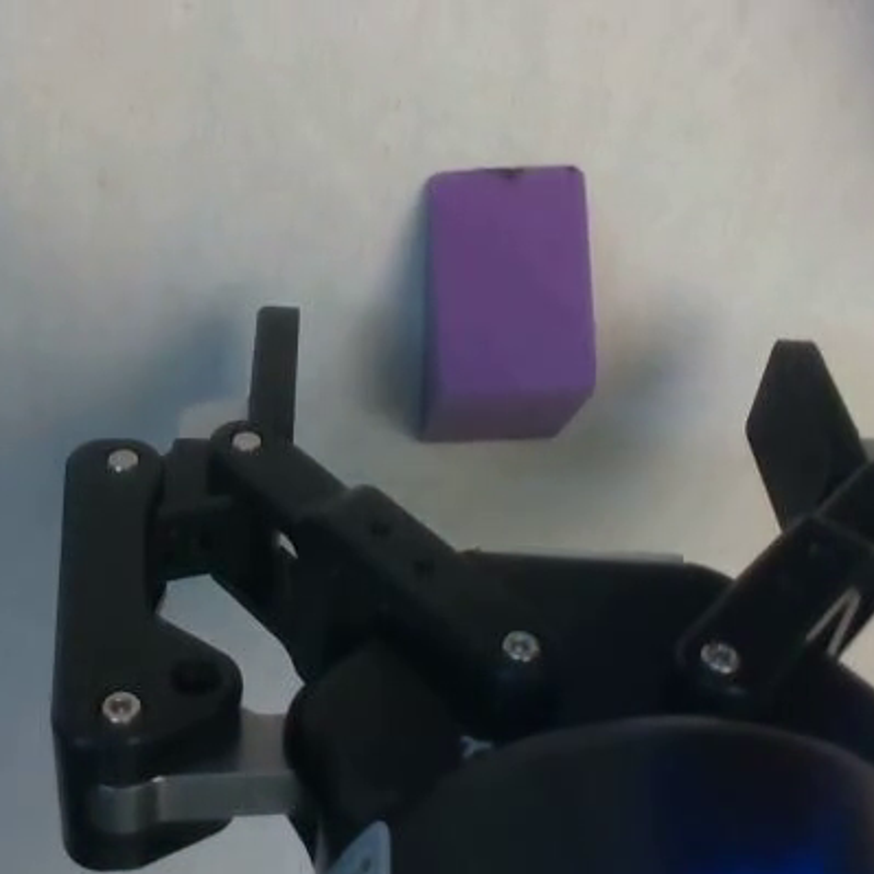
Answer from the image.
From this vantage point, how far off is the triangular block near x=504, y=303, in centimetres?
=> 23.6 centimeters
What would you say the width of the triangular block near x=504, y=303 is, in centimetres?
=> 2.9 centimeters
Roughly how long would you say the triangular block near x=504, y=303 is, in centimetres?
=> 5.2 centimeters
